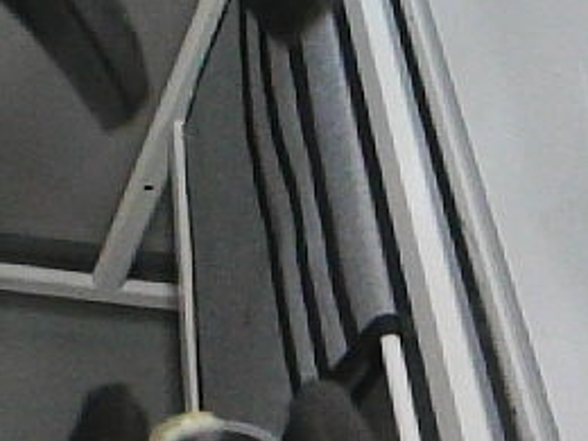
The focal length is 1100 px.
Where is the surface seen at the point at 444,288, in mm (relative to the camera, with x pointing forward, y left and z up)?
(508, -68, -30)

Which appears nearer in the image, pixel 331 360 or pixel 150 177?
pixel 331 360

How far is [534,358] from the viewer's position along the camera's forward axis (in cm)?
43.2

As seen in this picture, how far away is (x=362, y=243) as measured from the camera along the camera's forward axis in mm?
593

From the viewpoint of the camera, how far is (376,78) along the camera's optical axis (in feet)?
1.938

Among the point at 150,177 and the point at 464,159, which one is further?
the point at 150,177

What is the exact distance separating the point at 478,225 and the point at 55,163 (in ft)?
2.435

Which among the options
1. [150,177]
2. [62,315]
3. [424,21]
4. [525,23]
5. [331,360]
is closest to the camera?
[525,23]

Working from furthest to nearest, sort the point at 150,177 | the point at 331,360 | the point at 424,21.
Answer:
the point at 150,177, the point at 331,360, the point at 424,21

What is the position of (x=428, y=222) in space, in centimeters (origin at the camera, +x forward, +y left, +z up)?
(53.1, -6.4, -0.1)

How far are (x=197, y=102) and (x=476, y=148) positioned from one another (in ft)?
1.675

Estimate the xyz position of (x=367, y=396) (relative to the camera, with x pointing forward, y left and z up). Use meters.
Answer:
(0.586, -0.038, -0.092)

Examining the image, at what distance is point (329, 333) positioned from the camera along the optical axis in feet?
2.020

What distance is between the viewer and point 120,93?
0.152 metres

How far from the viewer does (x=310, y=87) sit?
69.0 centimetres

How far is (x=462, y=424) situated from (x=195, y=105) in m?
0.568

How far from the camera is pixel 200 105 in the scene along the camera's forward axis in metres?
0.971

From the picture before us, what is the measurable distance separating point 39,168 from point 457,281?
2.366 ft

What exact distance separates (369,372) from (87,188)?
660mm

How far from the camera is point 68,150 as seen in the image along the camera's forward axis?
1.124 m

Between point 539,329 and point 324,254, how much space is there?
0.706ft

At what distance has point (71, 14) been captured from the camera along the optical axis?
5.72 inches
